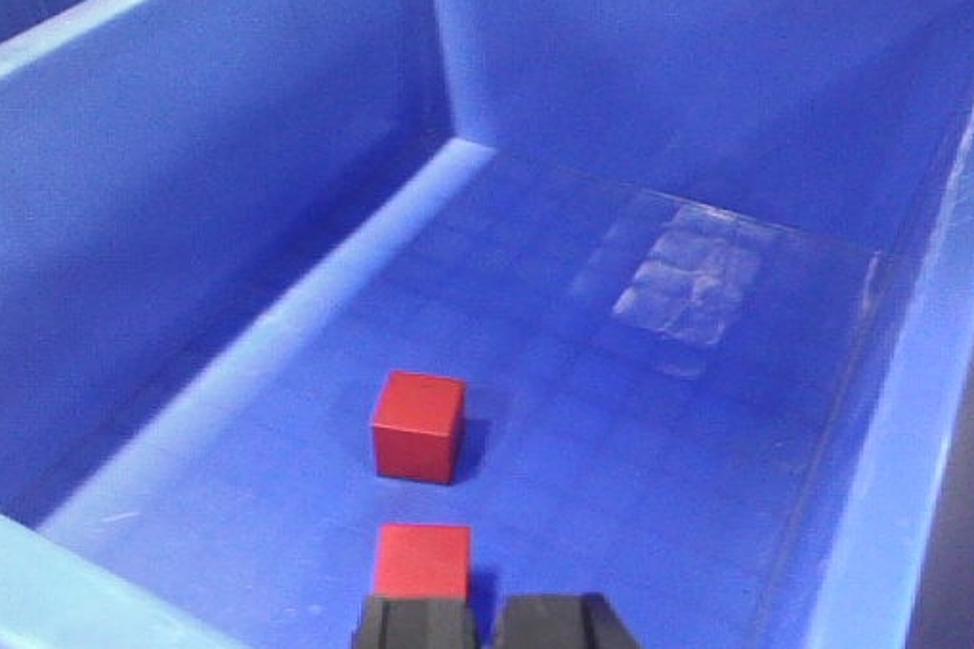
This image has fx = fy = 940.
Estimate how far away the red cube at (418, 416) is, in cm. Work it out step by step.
Actual size ≈ 4.7 cm
Endpoints: (410, 477), (424, 375)
Apparent size = √((424 − 410)² + (477 − 375)²) = 103 px
Distance = focal length × actual size / apparent size = 940 × 4.7 / 103 = 42.9 cm
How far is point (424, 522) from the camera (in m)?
0.417
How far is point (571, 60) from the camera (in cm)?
57.1
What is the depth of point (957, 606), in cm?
36.6
